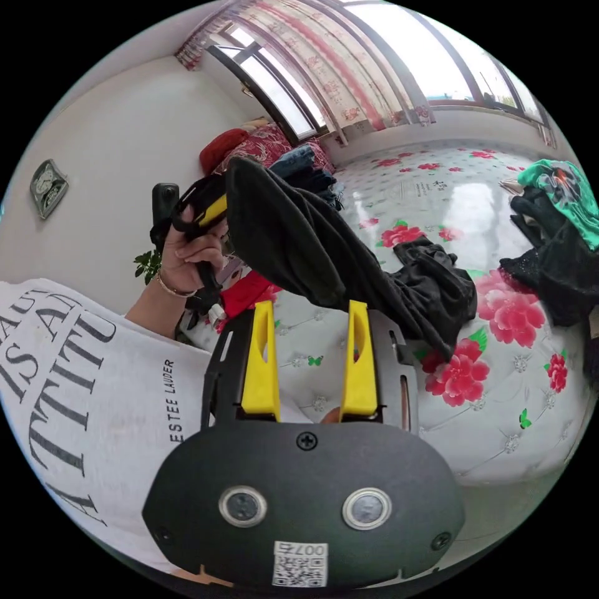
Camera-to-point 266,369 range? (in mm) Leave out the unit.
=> 72
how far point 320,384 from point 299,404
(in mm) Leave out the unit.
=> 57
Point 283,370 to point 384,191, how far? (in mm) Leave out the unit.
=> 846
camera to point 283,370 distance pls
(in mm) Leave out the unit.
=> 373
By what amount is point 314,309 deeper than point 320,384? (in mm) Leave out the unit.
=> 124
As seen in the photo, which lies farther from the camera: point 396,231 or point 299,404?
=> point 396,231
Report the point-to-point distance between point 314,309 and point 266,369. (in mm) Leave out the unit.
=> 370
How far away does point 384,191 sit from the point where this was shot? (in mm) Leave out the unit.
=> 656
